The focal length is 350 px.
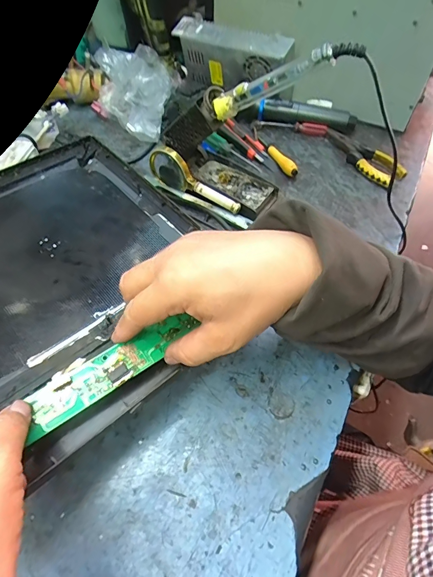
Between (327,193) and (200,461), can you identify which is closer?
(200,461)

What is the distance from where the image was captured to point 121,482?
302 millimetres

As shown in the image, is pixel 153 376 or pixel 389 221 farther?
pixel 389 221

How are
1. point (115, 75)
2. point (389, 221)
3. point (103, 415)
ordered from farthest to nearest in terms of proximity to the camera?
point (115, 75)
point (389, 221)
point (103, 415)

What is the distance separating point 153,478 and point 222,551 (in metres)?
0.078

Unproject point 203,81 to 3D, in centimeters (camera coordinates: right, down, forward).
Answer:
(-2.4, -40.2, 68.8)

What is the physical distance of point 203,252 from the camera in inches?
9.80

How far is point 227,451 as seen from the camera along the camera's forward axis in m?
0.317

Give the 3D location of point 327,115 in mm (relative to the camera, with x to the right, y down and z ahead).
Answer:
(200, -312, 638)

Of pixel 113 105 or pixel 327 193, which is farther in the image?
pixel 113 105

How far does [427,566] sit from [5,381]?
1.036 feet

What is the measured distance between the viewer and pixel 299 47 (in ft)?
2.331

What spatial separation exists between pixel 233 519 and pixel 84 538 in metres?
0.119

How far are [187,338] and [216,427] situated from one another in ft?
0.375

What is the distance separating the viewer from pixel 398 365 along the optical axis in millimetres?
328

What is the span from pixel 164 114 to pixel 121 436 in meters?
0.516

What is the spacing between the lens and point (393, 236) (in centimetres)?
47.9

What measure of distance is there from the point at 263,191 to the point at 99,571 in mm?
463

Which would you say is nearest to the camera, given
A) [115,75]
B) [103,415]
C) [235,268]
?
[235,268]

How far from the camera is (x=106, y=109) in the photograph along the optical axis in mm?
599

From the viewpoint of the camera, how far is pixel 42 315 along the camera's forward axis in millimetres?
335

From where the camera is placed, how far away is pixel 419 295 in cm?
30.3

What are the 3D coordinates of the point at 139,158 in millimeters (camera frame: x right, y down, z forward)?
(-126, -214, 580)
